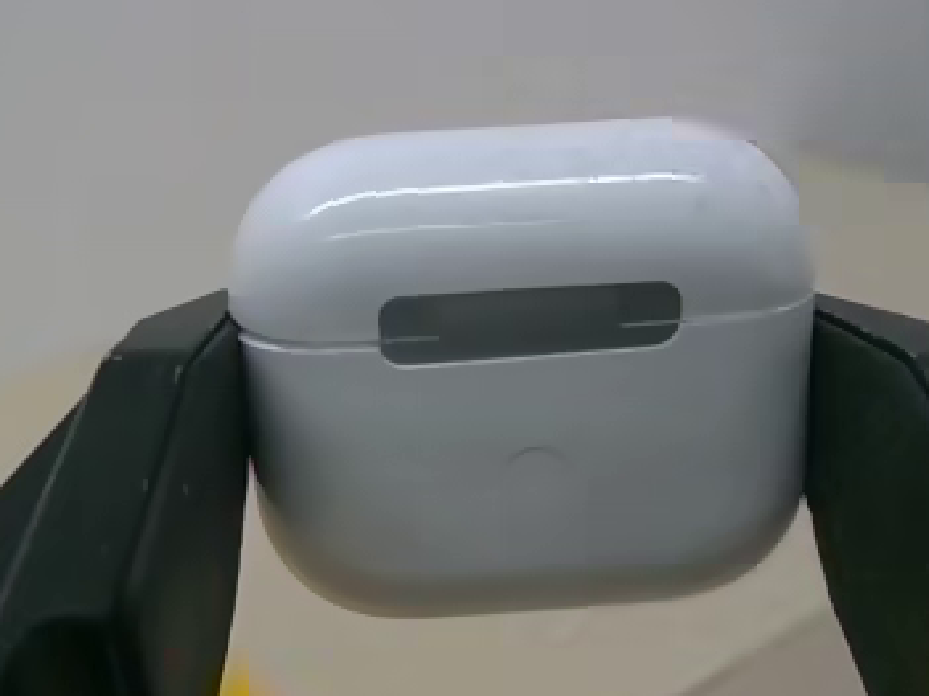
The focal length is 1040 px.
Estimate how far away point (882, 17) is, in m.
0.891
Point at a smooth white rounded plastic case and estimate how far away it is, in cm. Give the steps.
Location: (522, 363)
Edge pixels: (249, 385), (807, 349)
Span in pixels = √((807 − 249)² + (385 − 349)²) = 559 px
Real span ≈ 4.7 cm
Distance = focal length × real span / span in pixels = 1040 × 4.7 / 559 = 8.7 cm
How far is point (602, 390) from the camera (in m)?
0.087
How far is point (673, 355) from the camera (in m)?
0.086
